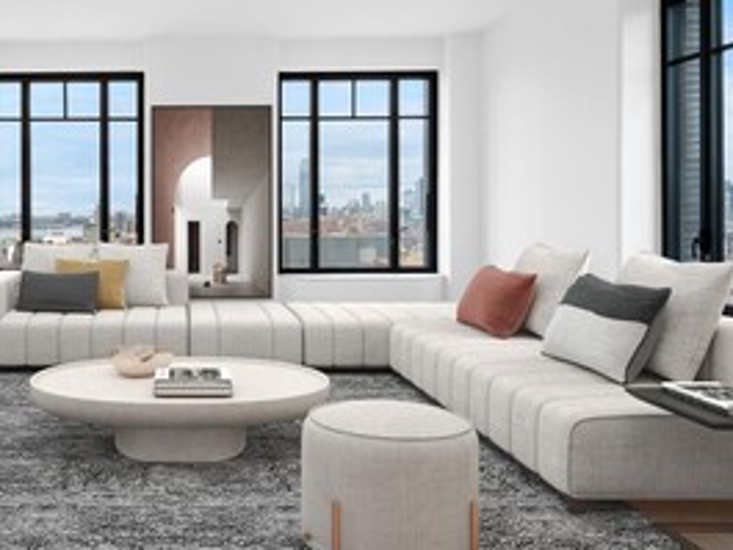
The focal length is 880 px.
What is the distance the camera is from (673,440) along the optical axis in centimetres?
366

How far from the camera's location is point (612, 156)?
19.0 feet

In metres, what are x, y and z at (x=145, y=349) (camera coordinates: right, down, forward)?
(-1.15, 0.39, 4.45)

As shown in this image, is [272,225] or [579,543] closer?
[579,543]

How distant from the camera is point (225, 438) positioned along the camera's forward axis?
419 cm

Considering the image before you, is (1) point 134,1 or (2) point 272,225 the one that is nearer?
(1) point 134,1

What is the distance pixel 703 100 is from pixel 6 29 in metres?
5.22

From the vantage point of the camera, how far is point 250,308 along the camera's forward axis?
690cm

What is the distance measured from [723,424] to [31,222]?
6.33 metres

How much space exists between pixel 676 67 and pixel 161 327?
11.9 feet

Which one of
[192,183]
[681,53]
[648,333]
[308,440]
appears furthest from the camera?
[192,183]

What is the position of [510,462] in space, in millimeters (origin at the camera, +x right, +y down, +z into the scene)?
(610, 848, 4334)

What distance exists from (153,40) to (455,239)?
3264mm

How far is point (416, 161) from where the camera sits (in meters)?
8.57

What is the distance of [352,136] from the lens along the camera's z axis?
841cm

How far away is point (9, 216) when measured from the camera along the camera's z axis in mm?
7733

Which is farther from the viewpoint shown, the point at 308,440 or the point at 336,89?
the point at 336,89

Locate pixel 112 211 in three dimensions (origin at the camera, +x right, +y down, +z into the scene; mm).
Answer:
(-2386, -593, 7918)

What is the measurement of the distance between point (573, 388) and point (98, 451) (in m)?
2.17

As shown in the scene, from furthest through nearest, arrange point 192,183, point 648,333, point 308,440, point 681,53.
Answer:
point 192,183, point 681,53, point 648,333, point 308,440

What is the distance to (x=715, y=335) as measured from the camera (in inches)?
169

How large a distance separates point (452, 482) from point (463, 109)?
5704mm

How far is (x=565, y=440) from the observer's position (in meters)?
3.65
